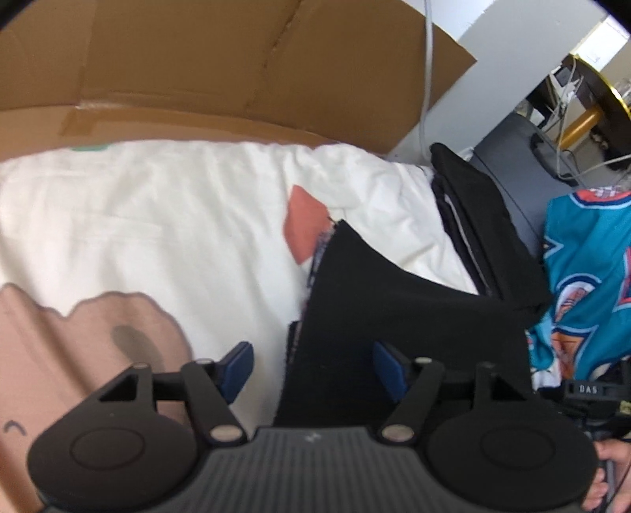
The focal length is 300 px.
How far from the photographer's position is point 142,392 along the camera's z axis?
0.076m

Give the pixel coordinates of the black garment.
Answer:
(398,316)

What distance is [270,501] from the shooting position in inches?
1.56

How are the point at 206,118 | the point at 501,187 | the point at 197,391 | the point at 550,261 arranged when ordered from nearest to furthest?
the point at 197,391 → the point at 206,118 → the point at 550,261 → the point at 501,187

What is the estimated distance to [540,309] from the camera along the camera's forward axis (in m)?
0.385

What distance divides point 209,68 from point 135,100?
9.1 centimetres

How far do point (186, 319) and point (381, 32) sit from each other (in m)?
0.336

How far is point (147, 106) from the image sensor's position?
0.813 feet

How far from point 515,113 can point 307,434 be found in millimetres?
958

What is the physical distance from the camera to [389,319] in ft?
0.556

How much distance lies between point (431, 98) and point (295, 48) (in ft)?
0.657

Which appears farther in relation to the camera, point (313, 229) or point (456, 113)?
point (456, 113)

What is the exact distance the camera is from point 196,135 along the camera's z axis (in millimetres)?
262

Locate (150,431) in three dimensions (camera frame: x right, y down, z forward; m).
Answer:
(-0.039, 0.037, 0.055)

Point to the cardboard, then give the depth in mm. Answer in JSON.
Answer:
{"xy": [221, 67], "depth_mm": 241}

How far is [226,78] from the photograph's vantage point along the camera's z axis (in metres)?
0.256

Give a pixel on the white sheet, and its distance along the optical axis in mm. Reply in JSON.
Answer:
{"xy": [178, 221], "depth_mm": 185}

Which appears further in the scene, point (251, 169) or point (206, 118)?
point (206, 118)

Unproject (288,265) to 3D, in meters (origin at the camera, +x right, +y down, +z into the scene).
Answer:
(-0.017, -0.009, 0.213)

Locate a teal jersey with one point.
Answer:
(588, 268)

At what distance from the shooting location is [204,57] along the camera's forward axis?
0.224 m
